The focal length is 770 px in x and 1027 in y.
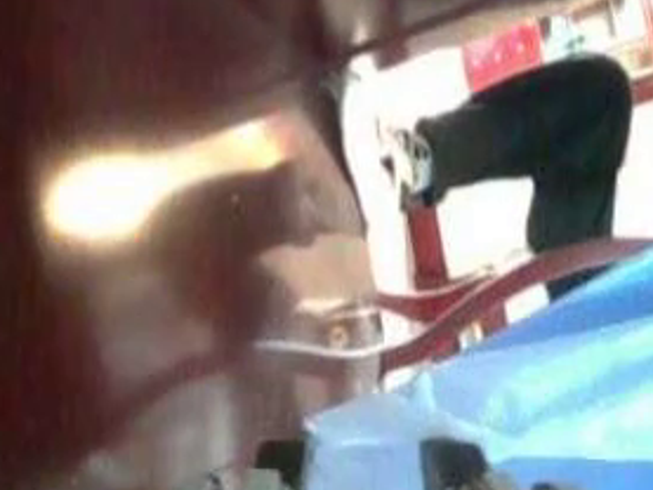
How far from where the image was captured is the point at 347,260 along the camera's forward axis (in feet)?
4.163

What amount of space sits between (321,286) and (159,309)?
0.509 meters

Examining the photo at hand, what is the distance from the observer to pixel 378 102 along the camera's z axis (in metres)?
1.330

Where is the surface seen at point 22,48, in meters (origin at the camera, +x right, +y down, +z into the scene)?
(-0.188, -0.092, 0.473)

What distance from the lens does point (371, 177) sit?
1.375m

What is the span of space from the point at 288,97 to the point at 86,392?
23.86 inches

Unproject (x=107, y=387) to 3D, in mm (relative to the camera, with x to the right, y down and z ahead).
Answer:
(-147, 71, 516)

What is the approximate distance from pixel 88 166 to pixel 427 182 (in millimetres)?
927

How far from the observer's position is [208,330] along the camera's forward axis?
691mm

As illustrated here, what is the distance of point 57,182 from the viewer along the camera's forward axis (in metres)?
0.492

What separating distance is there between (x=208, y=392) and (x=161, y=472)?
106 mm

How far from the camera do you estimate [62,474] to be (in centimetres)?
45.7

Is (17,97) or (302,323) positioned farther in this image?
(302,323)

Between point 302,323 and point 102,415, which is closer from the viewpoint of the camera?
point 102,415

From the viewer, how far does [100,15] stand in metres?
0.575

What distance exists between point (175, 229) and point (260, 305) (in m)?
0.198

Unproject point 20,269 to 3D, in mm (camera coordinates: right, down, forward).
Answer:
(-177, 10, 444)

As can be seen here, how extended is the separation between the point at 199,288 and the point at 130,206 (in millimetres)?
121

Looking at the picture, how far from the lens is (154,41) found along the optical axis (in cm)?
65.8

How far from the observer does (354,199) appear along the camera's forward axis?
4.552 feet
